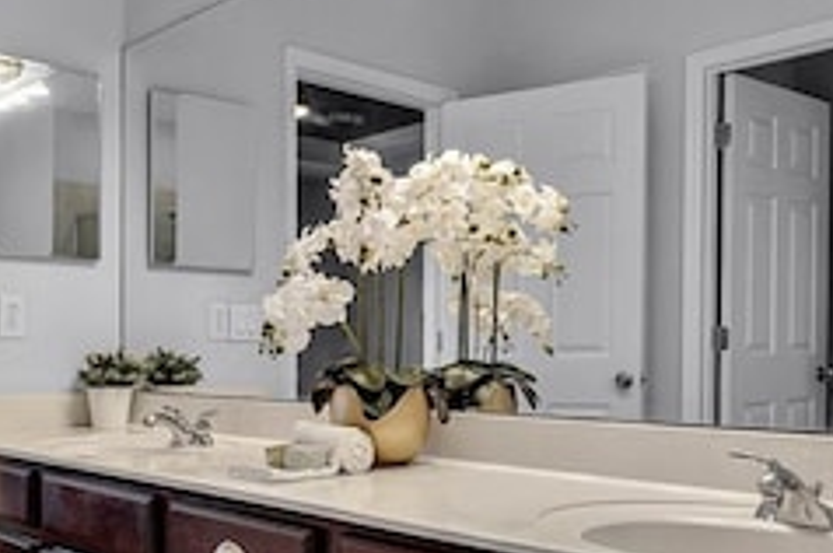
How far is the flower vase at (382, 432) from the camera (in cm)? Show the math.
Endpoints: (322, 415), (434, 415)
Real size ~ 22.4 cm
Apparent size = 434 - 322 = 112 px
Focal length ~ 1000 px
Depth = focal length * real size / apparent size = 1000 * 22.4 / 112 = 200.0 cm
